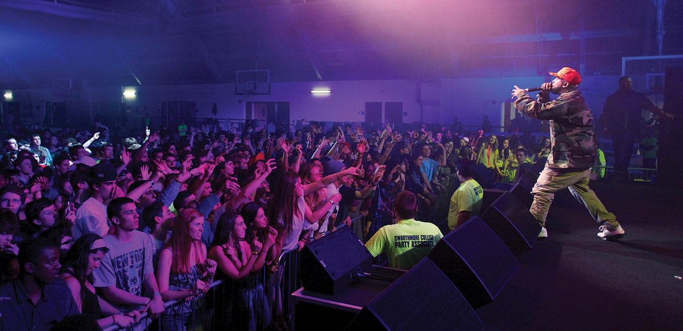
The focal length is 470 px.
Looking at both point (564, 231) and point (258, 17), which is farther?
point (258, 17)

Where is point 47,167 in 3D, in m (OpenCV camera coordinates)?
(-3.42, 0.02, 5.53)

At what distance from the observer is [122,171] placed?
5.92 m

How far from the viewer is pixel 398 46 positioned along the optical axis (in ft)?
64.4

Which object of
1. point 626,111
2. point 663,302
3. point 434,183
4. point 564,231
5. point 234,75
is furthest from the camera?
point 234,75

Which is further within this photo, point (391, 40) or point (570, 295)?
point (391, 40)

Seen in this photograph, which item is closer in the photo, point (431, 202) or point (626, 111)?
point (431, 202)

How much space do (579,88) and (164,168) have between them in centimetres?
1652

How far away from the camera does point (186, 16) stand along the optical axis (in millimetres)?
21922

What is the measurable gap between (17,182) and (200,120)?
717 inches

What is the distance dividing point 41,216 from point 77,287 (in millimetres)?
1259

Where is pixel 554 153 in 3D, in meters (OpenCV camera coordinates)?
(2.45, -0.14, 5.45)

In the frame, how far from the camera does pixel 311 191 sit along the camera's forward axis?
15.6ft

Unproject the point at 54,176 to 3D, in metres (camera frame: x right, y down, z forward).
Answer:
(-3.43, 0.13, 5.67)

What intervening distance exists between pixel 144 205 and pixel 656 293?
14.9ft

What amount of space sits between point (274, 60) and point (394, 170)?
1751 centimetres

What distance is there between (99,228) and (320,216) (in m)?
1.83

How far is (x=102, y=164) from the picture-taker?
4.33m

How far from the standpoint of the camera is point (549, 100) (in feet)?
18.4

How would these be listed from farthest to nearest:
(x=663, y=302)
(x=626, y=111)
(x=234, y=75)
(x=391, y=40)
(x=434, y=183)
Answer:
(x=234, y=75) → (x=391, y=40) → (x=626, y=111) → (x=434, y=183) → (x=663, y=302)

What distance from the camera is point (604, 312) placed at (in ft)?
11.9

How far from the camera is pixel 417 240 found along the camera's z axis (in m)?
3.58

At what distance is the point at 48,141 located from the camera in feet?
32.1
